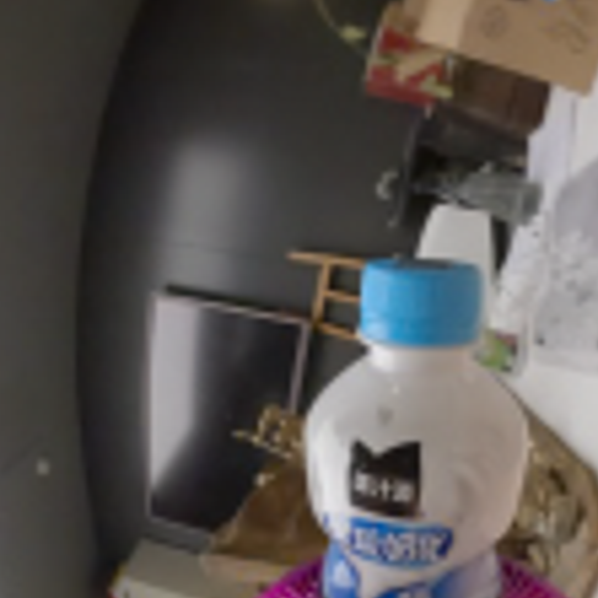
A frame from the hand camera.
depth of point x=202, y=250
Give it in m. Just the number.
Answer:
2.50
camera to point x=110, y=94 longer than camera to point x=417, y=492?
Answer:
Yes.
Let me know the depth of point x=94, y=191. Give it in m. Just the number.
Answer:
2.58
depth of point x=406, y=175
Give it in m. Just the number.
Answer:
1.84
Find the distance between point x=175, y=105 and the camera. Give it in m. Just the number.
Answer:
2.40
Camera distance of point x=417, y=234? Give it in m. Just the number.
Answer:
2.27
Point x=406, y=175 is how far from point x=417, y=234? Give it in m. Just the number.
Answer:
0.49
